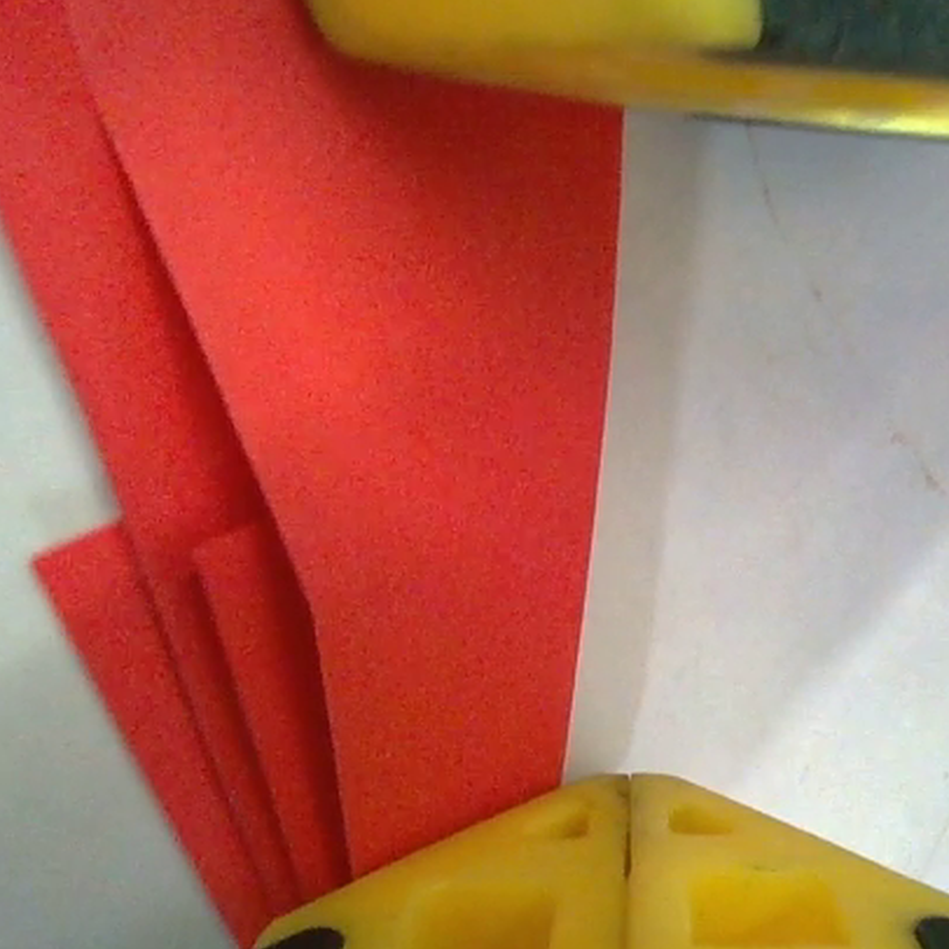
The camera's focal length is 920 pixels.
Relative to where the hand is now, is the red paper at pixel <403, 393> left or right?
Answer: left
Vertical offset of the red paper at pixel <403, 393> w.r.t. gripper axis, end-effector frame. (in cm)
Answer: 4.6 cm up
